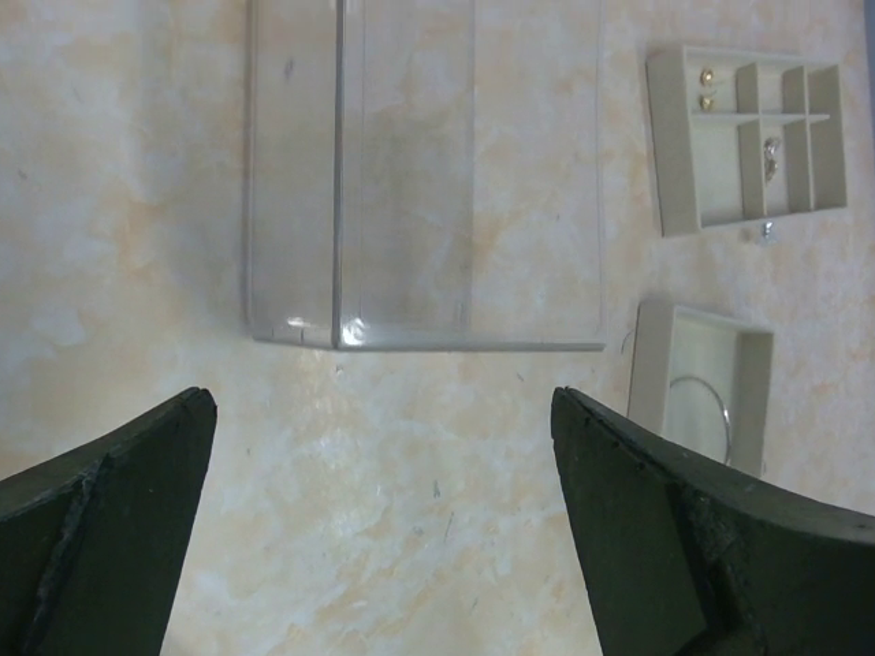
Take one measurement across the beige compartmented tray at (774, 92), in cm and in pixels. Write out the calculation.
Actual size ≈ 13.4 cm
Edges: (741, 52), (756, 221)
Size in the image = sqrt((756 - 741)^2 + (221 - 52)^2) = 170 px
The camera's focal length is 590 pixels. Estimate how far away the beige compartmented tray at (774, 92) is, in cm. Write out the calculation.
Distance = focal length * actual size / size in the image = 590 * 13.4 / 170 = 46.5 cm
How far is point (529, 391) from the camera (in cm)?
38.6
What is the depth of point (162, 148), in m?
0.273
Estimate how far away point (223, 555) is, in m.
0.290
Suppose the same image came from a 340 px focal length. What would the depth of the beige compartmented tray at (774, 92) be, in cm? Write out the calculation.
Distance = focal length * actual size / size in the image = 340 * 13.4 / 170 = 26.8 cm
